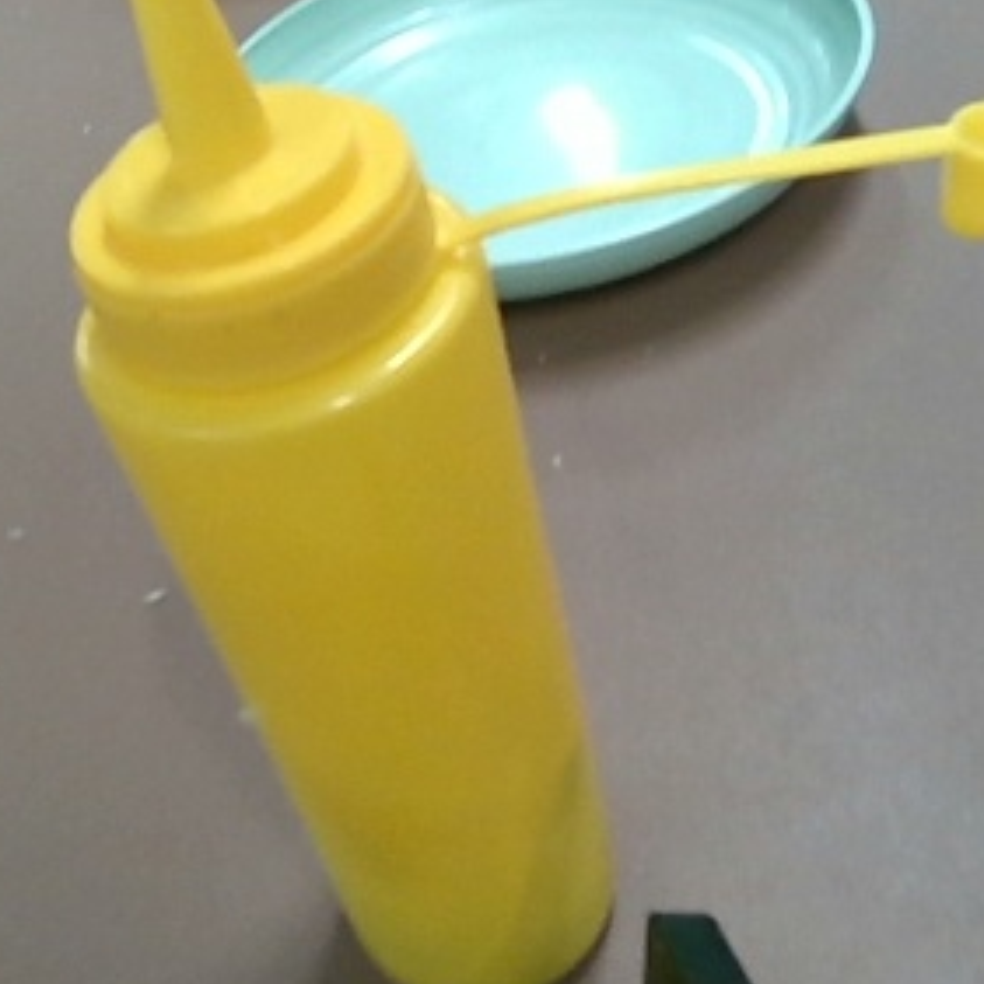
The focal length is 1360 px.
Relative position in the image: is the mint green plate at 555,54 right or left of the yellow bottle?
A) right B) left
A)
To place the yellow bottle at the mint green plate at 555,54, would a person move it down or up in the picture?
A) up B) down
A)
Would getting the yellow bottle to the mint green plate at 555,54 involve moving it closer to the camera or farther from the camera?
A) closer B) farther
B)
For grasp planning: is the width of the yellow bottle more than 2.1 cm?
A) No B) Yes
B)
